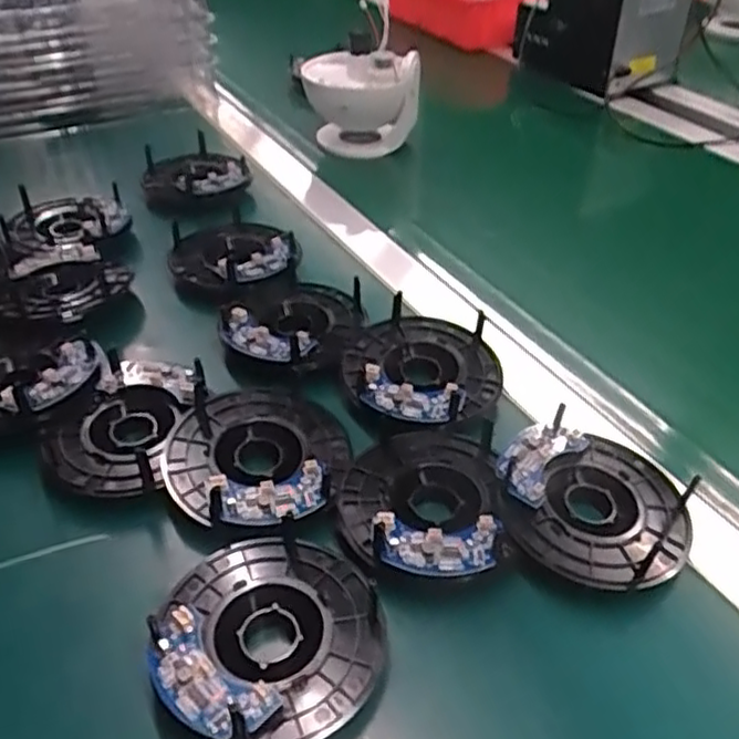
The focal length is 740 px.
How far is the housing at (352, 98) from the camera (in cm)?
81.5
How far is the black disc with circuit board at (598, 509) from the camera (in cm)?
39.2
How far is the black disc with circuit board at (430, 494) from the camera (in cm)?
39.1
